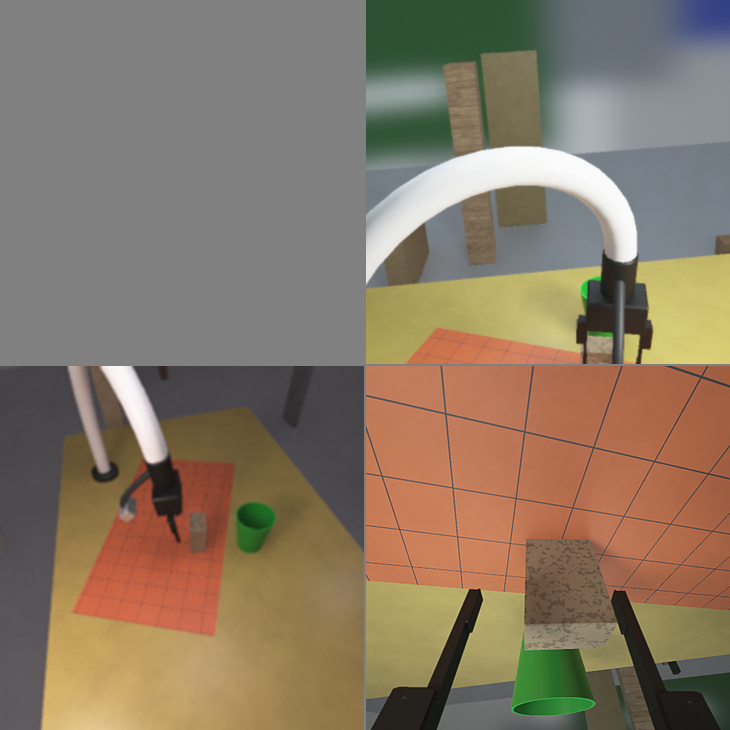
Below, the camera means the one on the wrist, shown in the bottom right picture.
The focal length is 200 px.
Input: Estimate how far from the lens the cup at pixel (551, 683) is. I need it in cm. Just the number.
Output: 19.5
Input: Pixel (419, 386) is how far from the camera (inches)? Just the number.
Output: 4.5
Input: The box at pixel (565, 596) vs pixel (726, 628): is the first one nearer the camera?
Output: yes
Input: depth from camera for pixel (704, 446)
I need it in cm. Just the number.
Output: 14.5
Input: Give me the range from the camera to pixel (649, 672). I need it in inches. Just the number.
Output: 2.9
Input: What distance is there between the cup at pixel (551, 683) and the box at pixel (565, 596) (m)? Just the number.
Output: 0.111
